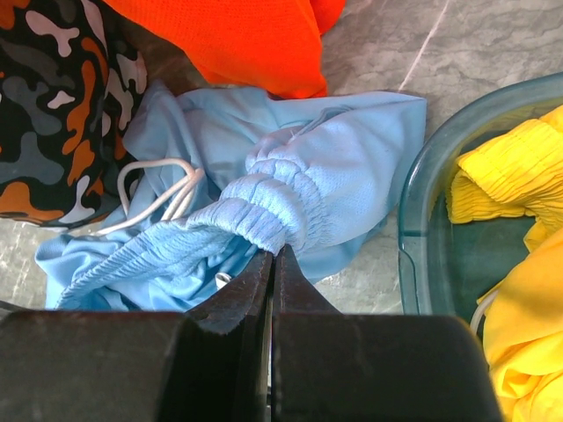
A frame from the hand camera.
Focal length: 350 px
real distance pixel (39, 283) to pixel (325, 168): 43.1 centimetres
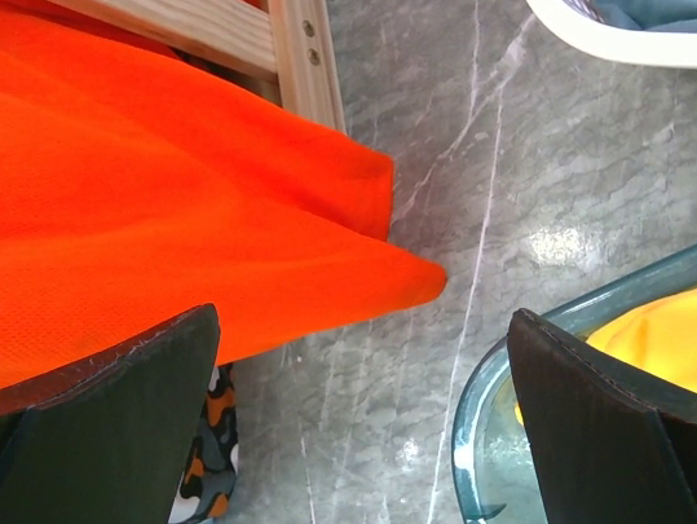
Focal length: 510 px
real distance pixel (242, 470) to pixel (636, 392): 45.3 centimetres
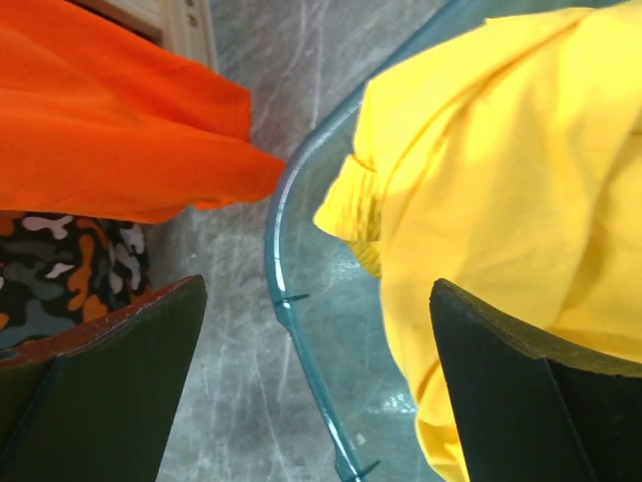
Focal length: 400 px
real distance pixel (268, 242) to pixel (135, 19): 27.8 centimetres
